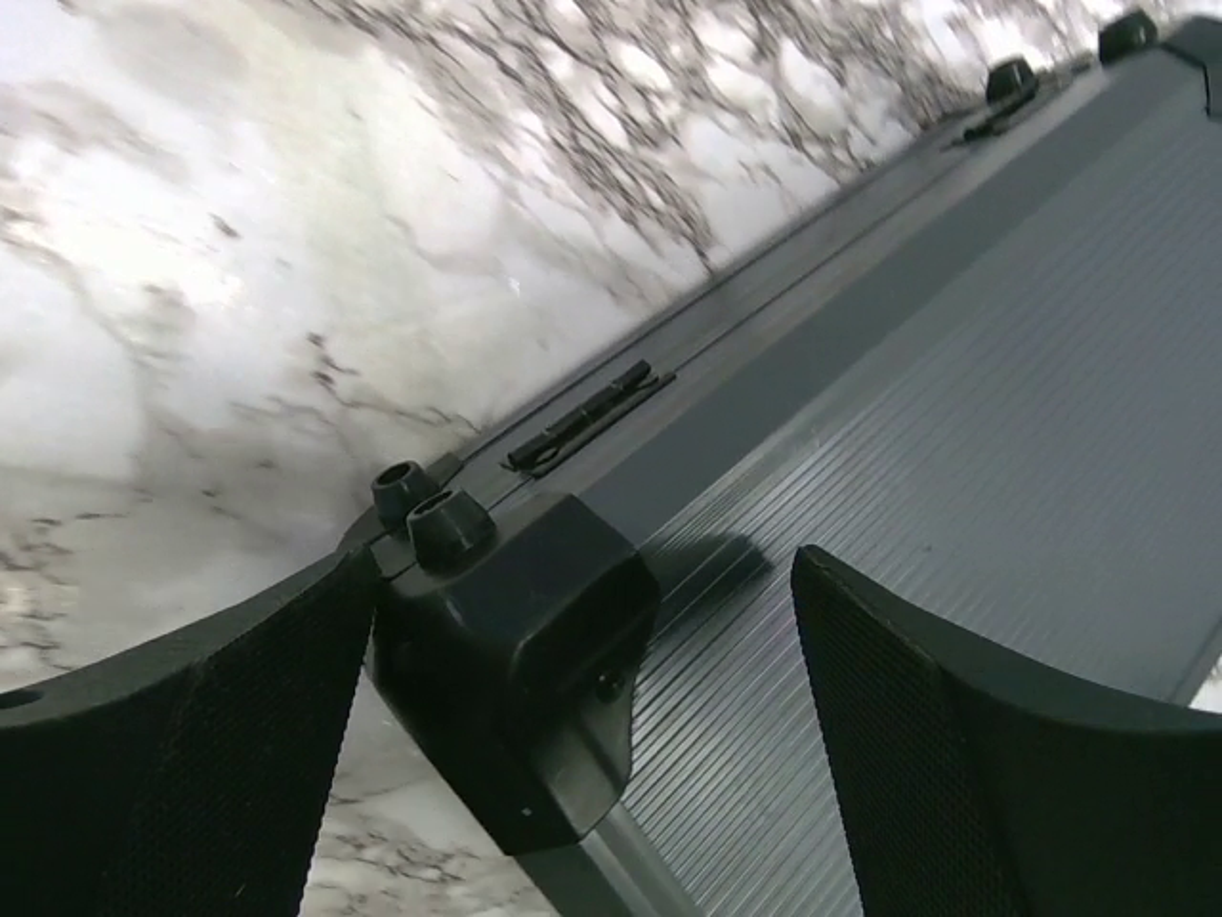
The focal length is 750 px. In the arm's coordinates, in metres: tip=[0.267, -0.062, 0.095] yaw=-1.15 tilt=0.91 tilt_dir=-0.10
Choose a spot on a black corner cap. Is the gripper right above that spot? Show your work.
Black corner cap: at (506, 669)
Spot straight below the gripper: (583, 562)
Gap right in the picture ~ -0.025 m
Gap up in the picture ~ -0.011 m
Picture right, in the arm's axes = (cos(yaw), sin(yaw)) = (cos(-1.15), sin(-1.15)) = (0.408, -0.913)
Picture up, in the arm's axes = (-sin(yaw), cos(yaw)) = (0.913, 0.408)
Move = gap right * picture right + gap up * picture up = -0.025 * (0.408, -0.913) + (-0.011) * (0.913, 0.408) = (-0.020, 0.018) m
Target = tip + move = (0.267, -0.062) + (-0.020, 0.018) = (0.247, -0.044) m
Length of the move = sqrt((-0.020)**2 + 0.018**2) = 0.027 m
Lined up (within 0.02 m)? 0.027 >= 0.02, so no
